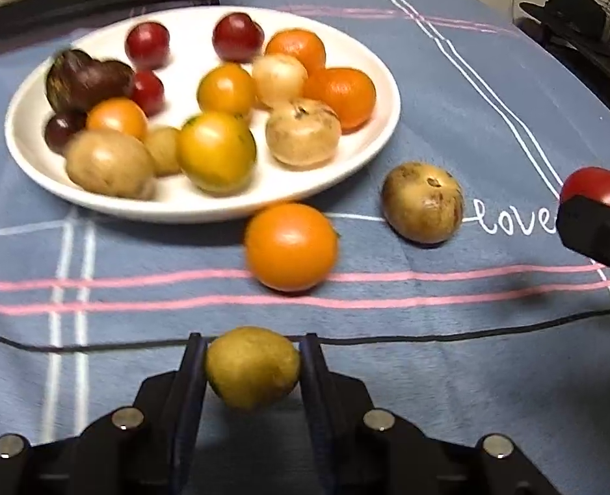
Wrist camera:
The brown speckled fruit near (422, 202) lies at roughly 19.0 centimeters from the camera.
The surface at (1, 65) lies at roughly 28.3 centimeters from the camera.
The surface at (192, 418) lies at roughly 8.9 centimeters from the camera.
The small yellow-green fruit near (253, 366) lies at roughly 10.6 centimeters from the camera.
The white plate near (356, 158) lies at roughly 18.6 centimeters from the camera.
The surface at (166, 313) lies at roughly 16.3 centimeters from the camera.
